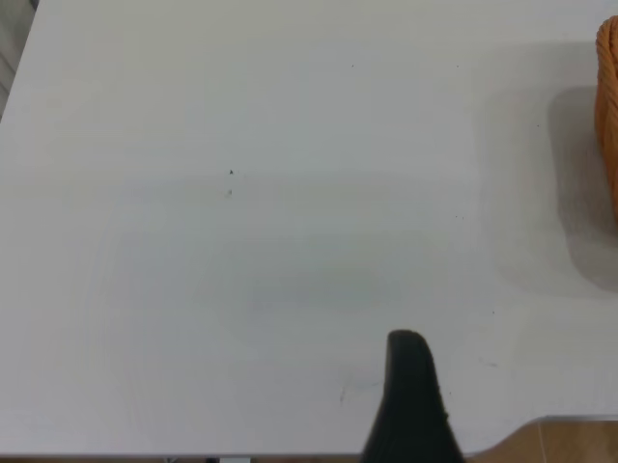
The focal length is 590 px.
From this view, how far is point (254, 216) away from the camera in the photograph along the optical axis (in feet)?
1.606

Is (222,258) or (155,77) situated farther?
(155,77)

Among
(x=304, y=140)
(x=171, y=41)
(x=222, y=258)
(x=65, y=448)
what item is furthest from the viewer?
(x=171, y=41)

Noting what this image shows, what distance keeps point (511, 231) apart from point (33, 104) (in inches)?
17.23

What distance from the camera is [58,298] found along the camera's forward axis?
46.0 cm

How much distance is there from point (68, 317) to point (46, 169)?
0.142 meters

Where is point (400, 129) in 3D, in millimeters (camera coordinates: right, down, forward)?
(75, -97, 528)

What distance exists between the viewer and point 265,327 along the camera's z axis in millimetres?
445

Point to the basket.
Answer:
(608, 126)

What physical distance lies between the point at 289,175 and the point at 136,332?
0.179 m

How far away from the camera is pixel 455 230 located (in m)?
0.481

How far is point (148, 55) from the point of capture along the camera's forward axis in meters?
0.572

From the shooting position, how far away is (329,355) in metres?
0.435

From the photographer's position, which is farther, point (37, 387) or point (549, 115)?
point (549, 115)

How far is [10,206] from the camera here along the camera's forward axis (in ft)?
1.635

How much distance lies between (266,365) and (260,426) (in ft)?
0.141

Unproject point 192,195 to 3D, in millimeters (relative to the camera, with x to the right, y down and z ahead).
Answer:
(-104, -37, 500)

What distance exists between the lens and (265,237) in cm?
48.0
